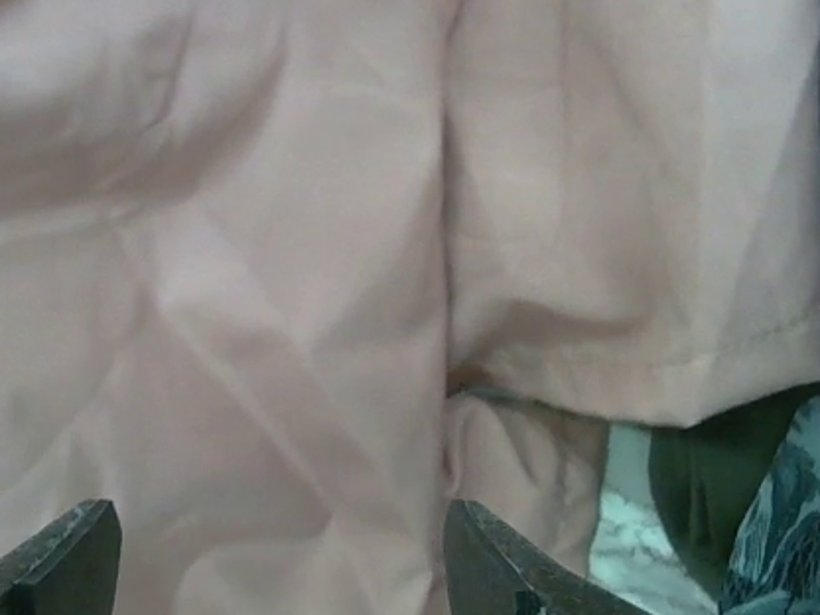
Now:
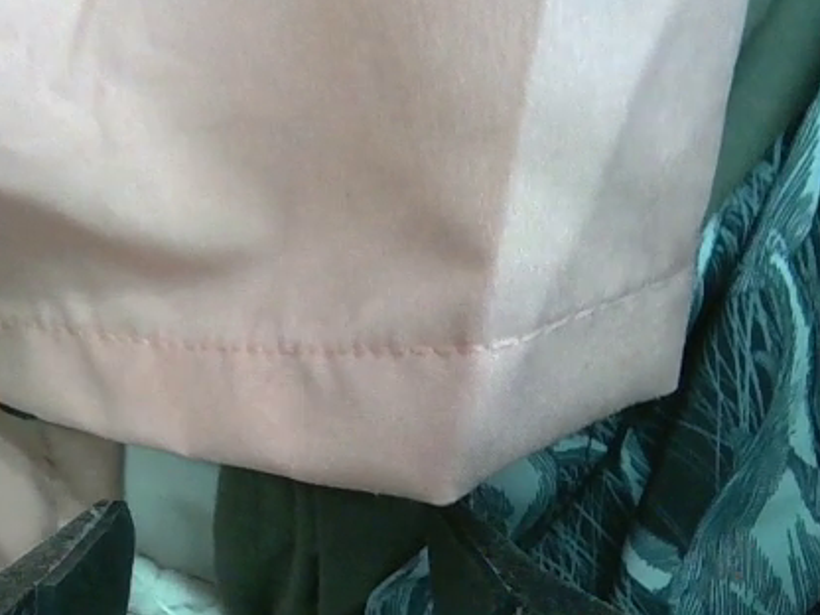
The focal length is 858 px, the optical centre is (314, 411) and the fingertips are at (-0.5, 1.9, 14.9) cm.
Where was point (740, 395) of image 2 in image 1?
out of view
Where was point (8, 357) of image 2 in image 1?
[538, 376]
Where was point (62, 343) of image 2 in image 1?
[560, 369]
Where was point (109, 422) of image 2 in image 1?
[579, 406]
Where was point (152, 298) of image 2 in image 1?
[599, 345]
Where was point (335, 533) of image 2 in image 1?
[712, 473]
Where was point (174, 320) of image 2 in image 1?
[608, 354]
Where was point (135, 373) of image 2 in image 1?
[590, 381]
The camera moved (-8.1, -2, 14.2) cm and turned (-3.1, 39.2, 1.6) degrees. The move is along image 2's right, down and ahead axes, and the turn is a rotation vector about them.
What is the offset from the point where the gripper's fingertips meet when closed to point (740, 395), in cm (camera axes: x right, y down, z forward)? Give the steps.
Same point in image 1: out of view, so can't triangulate
Depth by eye ≈ 16.1 cm
Right of the camera = (x − centre x) × depth ÷ focal length = (740 − 314) × 16.1 ÷ 858 = 8.0 cm
Down from the camera = (y − centre y) × depth ÷ focal length = (395 − 411) × 16.1 ÷ 858 = -0.3 cm
From the fingertips = (right, down, depth) − fingertips = (8.0, -0.3, 16.1) − (-0.5, 1.9, 14.9) = (8.5, -2.2, 1.2) cm
Would closing now pinch that exact spot? no
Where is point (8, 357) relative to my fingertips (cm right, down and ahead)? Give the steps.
Same point in image 1: (538, 376)
Lens distortion: small
Without the rotation = (538, 376) rotated by (3.1, -39.2, -1.6) degrees = (-81, 326)
Parallax in x = -81 − 8 = -89 px
Pixels from centre = -81 − 314 = -395 px
Depth = (focal length × move right − pixels from centre × move ahead) ÷ parallax = (858 × (-8.1) − (-395) × 14.2) ÷ (-89) = (-6949.8 − (-5609)) ÷ (-89) = -1340.8 ÷ (-89) = 15.1 cm
Right of the camera = (x − centre x) × depth ÷ focal length = (8 − 314) × 15.1 ÷ 858 = -5.4 cm
Down from the camera = (y − centre y) × depth ÷ focal length = (357 − 411) × 15.1 ÷ 858 = -1.0 cm
From the fingertips = (right, down, depth) − fingertips = (-5.4, -1.0, 15.1) − (-0.5, 1.9, 14.9) = (-4.9, -2.9, 0.2) cm
Would closing now pinch that exact spot? no
